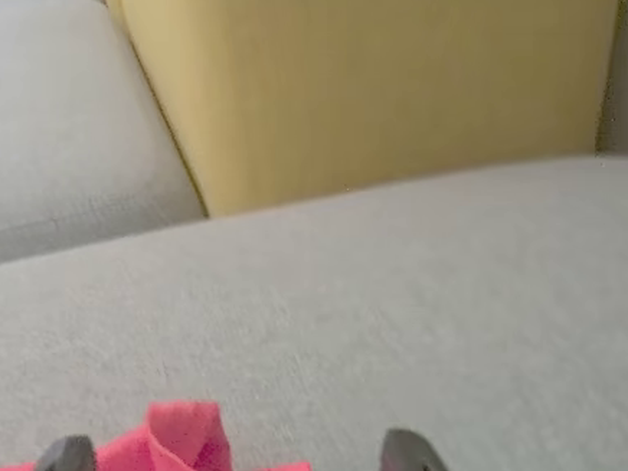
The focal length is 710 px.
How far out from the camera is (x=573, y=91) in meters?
0.589

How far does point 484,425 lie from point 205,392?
100 mm

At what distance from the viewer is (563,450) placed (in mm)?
227

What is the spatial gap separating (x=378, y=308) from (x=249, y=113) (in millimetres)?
265

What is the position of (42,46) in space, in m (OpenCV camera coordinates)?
(-0.367, -0.252, 0.998)

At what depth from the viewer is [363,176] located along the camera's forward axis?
56.3 cm

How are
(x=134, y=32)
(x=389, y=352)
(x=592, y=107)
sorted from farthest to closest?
(x=134, y=32) > (x=592, y=107) > (x=389, y=352)

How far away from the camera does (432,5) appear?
524 mm

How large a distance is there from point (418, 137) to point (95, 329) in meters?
0.324

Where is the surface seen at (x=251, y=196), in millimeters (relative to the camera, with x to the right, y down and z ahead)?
(-49, -29, 566)

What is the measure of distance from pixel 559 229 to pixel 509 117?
221mm

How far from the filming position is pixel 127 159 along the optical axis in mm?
637

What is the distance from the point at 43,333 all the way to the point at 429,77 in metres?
0.343

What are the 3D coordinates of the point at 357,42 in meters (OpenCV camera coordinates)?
(0.027, -0.125, 0.521)

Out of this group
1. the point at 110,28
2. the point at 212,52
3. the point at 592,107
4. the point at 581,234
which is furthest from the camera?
the point at 110,28

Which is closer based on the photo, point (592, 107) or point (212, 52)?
point (212, 52)

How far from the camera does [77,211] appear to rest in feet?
1.880

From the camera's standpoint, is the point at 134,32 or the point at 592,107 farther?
the point at 134,32

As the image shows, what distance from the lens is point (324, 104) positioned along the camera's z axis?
1.752ft

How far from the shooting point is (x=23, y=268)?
0.387m

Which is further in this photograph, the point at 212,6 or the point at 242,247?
the point at 212,6

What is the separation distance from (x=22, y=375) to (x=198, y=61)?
334 mm

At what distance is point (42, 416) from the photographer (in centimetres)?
25.0
